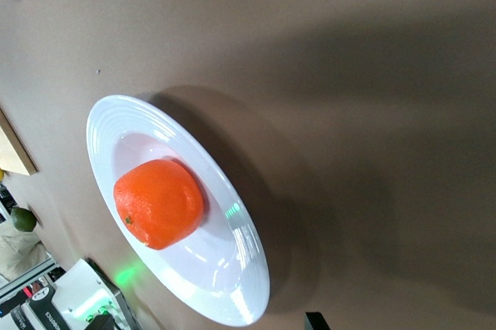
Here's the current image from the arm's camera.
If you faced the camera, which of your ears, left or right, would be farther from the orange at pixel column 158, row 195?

Left

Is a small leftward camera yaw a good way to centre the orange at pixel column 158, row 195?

Yes

